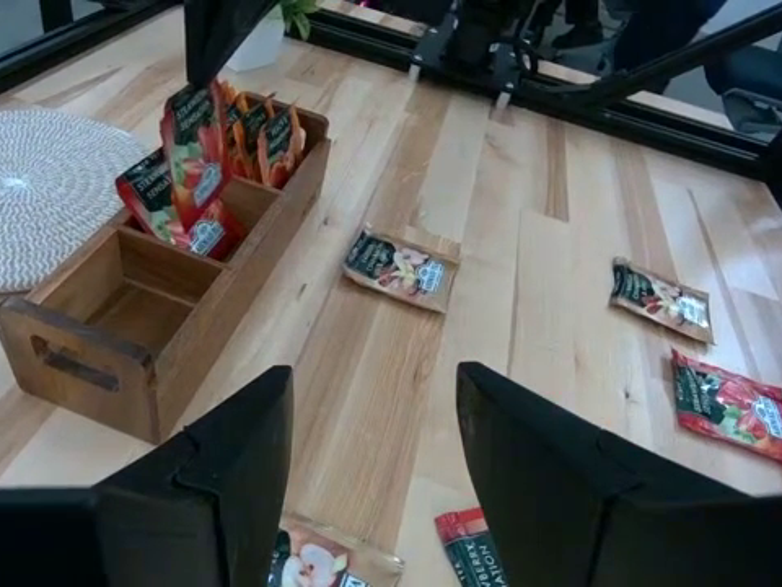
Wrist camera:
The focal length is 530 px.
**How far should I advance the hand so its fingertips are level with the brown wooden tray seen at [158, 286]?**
Approximately 19.5 centimeters.

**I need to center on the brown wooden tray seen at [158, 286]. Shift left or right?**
Left.

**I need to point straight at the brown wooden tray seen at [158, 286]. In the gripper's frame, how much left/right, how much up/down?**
11.1 centimeters to the left; 4.3 centimeters down.

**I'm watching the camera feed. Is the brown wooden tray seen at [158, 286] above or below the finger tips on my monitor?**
Above.

